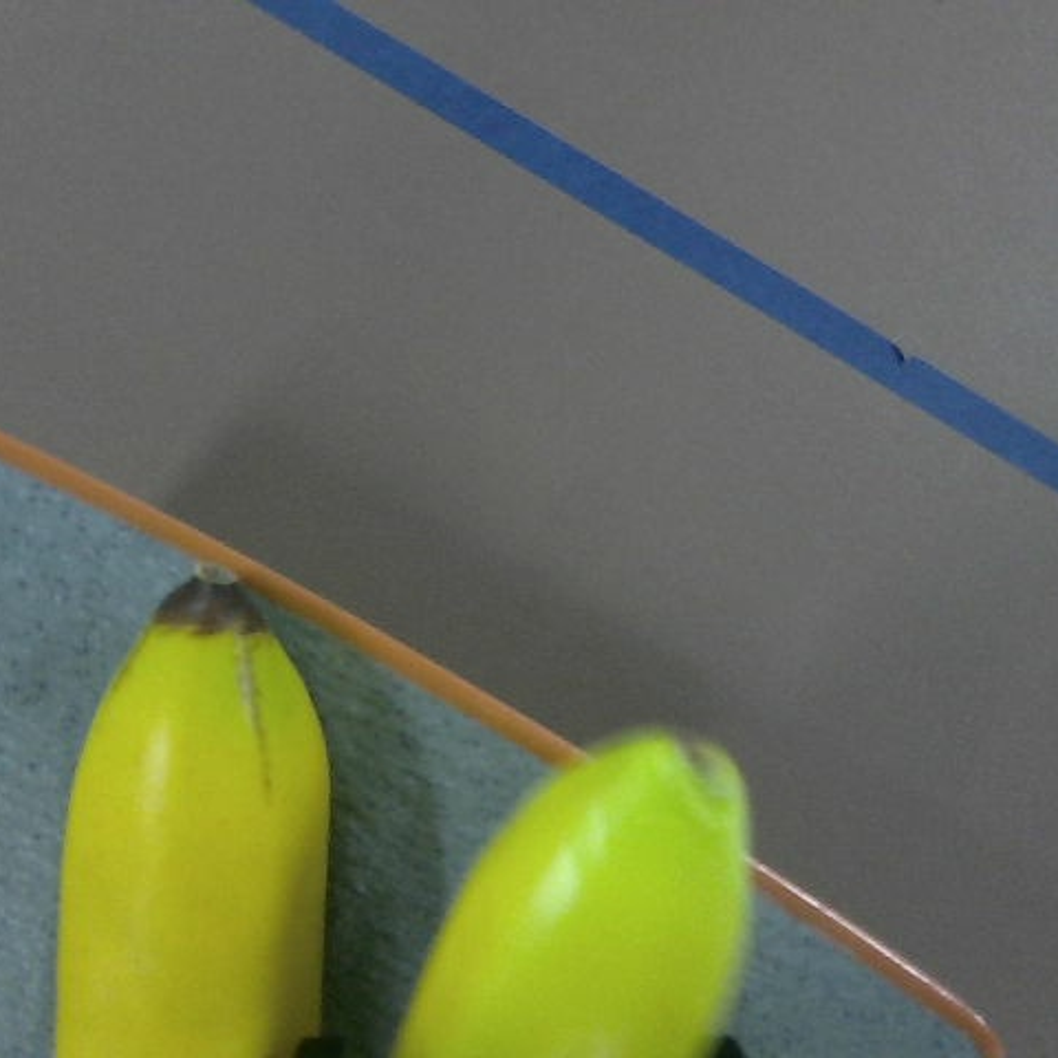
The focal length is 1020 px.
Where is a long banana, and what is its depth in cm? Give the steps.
Position in the image: (192, 893)
Edges: (69, 814), (327, 823)
Apparent size = √((327 - 69)² + (823 - 814)²) = 258 px
True size ≈ 3.5 cm
Depth = focal length × true size / apparent size = 1020 × 3.5 / 258 = 13.8 cm
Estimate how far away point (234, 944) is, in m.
0.137
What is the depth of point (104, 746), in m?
0.139
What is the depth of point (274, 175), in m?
0.221
